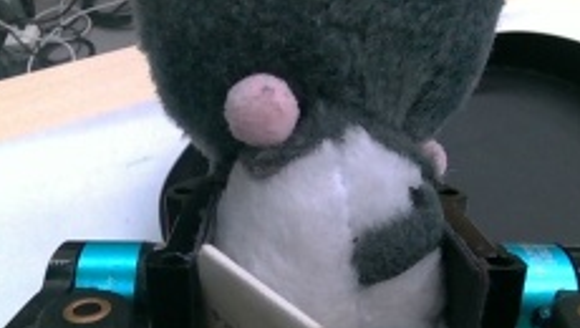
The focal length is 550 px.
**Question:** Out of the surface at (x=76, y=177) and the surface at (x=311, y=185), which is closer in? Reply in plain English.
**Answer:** Pretty sure it's the surface at (x=311, y=185).

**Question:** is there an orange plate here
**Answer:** nope

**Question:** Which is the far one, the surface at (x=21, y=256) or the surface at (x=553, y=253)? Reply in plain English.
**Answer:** My answer is the surface at (x=21, y=256).

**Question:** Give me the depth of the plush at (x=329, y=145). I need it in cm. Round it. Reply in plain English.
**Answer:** That's 8 cm.

